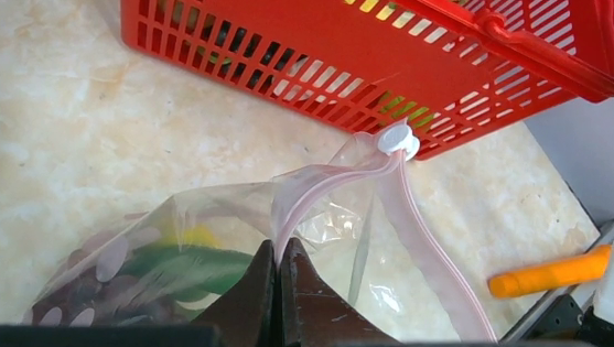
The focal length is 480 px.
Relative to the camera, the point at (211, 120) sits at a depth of 20 in.
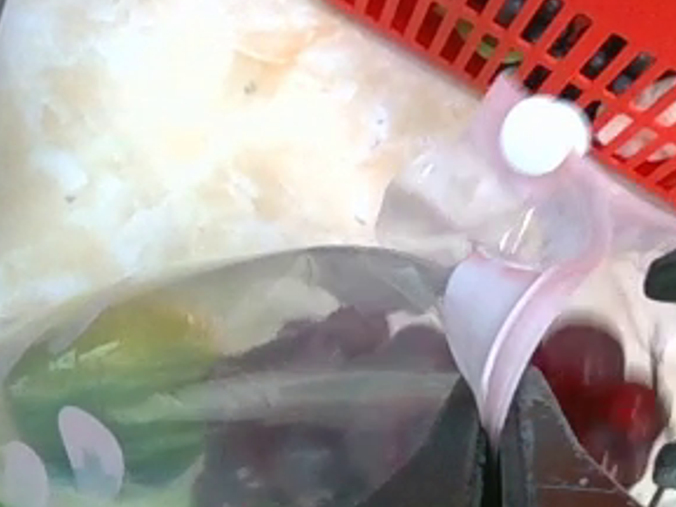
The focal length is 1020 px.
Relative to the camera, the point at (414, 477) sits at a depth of 4 in.
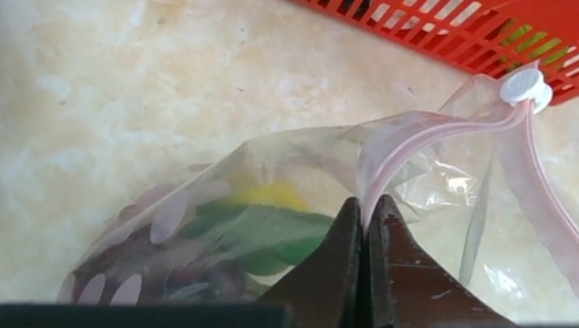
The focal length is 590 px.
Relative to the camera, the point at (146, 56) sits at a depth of 19 in.
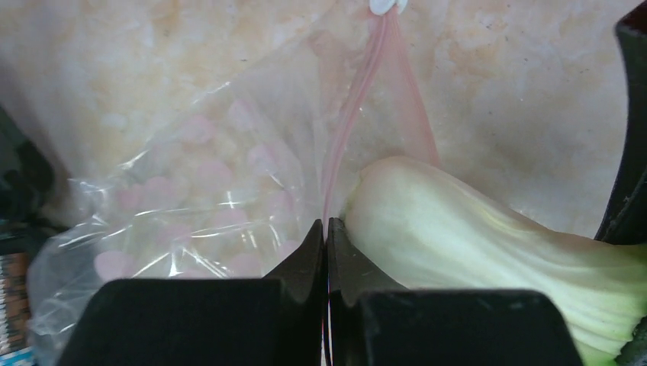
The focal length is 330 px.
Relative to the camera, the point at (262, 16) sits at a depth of 12 in.
